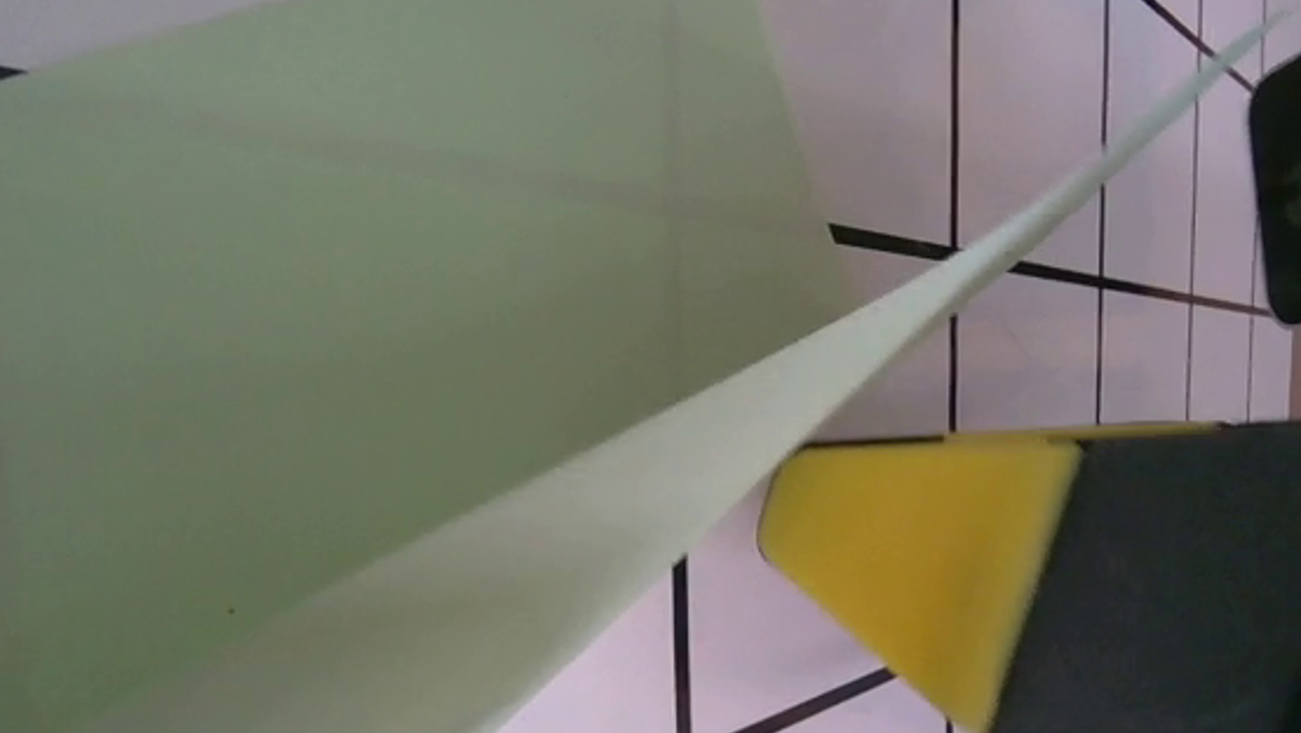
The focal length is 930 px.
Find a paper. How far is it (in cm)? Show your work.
Location: (306, 337)
Edges: (13, 81), (555, 671)
Apparent span = √((555 - 13)² + (671 - 81)²) = 801 px
Physical span ≈ 9.5 cm
Depth = focal length · physical span / apparent span = 930 · 9.5 / 801 = 11.0 cm
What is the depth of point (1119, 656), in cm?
10.2
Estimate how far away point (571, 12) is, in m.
0.14
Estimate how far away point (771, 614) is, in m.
0.19
